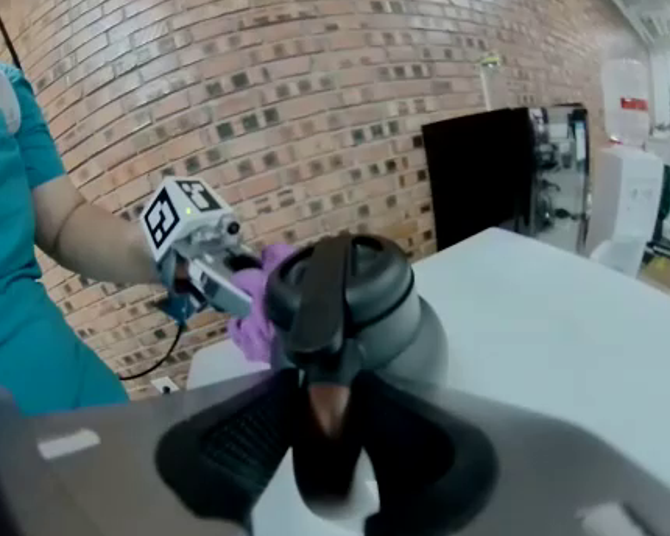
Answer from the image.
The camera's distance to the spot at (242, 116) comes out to 557 millimetres.
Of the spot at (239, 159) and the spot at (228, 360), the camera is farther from the spot at (239, 159).
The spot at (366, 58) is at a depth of 577 millimetres.
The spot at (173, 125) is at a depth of 507 millimetres.
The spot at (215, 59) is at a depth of 467 millimetres.
